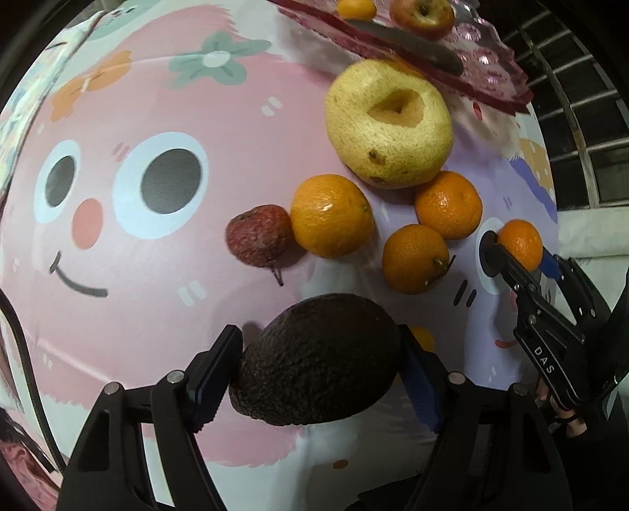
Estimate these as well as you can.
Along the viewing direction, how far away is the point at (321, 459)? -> Around 13.9 centimetres.
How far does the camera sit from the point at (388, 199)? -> Around 14.4 centimetres.
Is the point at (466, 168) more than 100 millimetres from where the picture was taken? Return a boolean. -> True
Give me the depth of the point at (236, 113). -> Around 12.4 centimetres.
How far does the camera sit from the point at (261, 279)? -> Around 13.0 centimetres.
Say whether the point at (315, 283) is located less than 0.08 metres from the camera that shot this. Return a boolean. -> False
